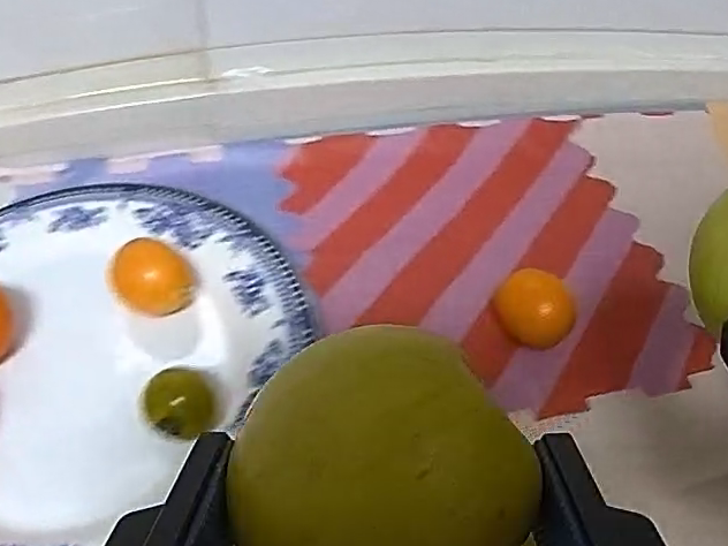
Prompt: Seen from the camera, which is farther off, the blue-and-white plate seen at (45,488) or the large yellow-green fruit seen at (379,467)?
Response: It's the blue-and-white plate.

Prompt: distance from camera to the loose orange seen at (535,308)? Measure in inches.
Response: Somewhere near 11.0in.

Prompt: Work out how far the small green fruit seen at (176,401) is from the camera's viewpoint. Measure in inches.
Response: Looks like 9.4in.

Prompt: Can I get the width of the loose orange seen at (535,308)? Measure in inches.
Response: 1.3in

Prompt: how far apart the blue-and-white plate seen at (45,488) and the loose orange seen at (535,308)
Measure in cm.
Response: Close to 20.3cm.

